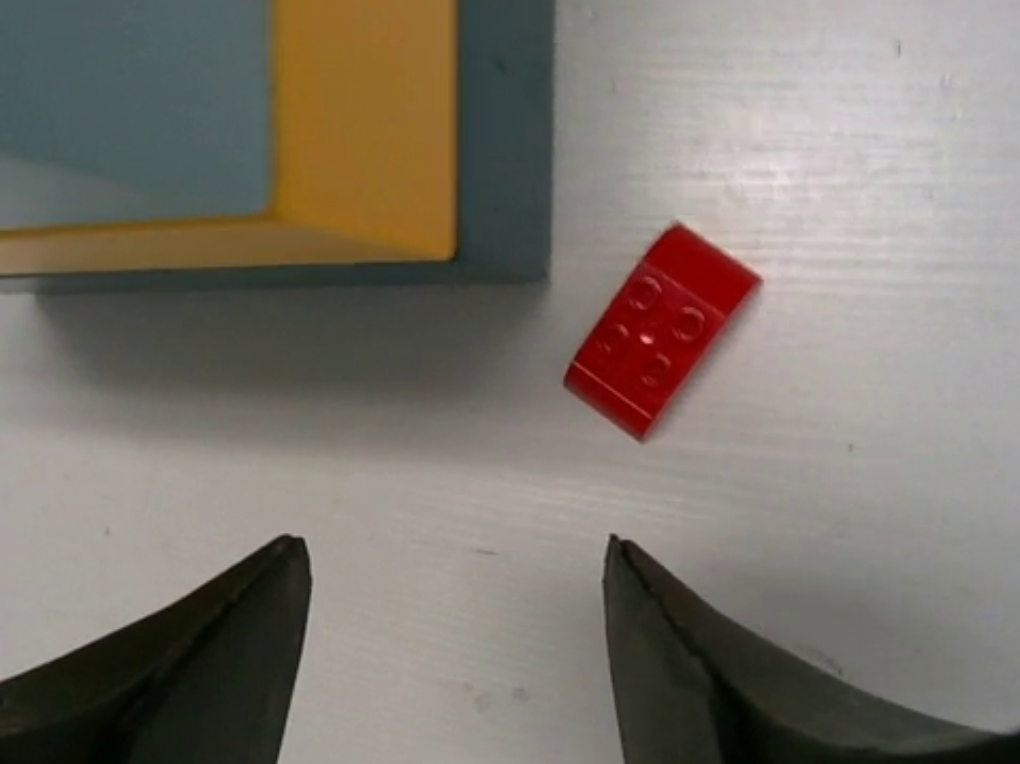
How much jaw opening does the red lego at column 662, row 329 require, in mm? 32 mm
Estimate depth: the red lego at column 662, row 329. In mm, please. 250 mm
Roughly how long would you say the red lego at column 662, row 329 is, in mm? 61 mm
